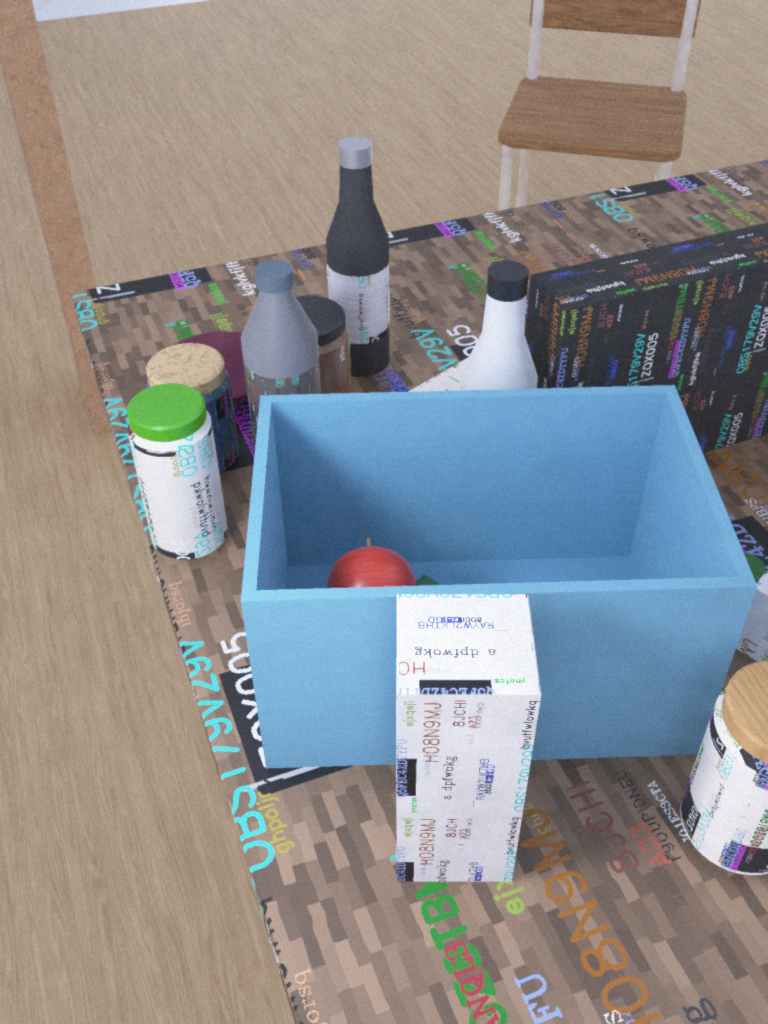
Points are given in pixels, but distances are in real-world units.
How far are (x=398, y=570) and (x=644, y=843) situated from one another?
0.786 feet

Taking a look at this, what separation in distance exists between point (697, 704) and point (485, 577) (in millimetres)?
216

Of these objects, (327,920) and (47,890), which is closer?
(327,920)

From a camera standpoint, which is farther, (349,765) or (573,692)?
(349,765)

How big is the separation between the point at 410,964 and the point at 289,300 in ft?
1.61

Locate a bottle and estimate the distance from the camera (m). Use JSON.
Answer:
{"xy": [360, 260], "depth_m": 0.957}

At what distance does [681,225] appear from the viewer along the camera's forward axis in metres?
1.28

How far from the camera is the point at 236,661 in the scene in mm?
775

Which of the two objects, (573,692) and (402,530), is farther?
(402,530)

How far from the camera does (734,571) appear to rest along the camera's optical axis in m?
0.61

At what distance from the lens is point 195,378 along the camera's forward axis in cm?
86.6

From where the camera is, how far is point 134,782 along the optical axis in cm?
169.2

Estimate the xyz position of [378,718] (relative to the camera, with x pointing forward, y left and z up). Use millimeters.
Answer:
(671, 4, -135)

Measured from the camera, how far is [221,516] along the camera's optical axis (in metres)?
0.85

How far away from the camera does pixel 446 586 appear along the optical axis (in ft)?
1.96

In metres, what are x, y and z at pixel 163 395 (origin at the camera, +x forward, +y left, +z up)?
(0.787, 0.169, 0.089)

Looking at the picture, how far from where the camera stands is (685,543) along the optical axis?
702 millimetres

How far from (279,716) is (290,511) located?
192 mm
